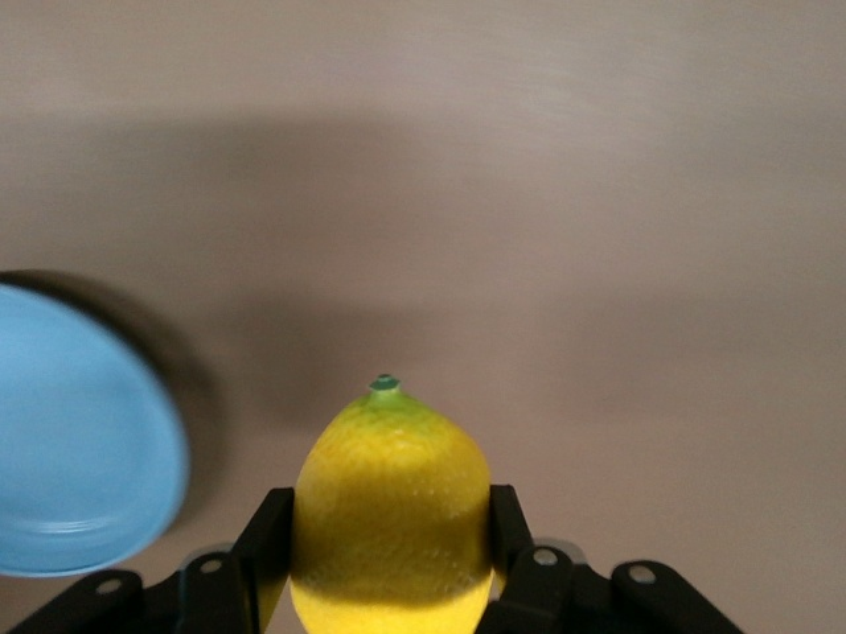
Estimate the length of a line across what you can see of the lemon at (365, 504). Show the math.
Actual size ~ 5.1 cm
Edge pixels: (295, 504), (487, 504)
Size in pixels = 487 - 295 = 192 px
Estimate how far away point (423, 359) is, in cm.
30.2
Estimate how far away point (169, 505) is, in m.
0.313
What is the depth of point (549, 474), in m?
0.334
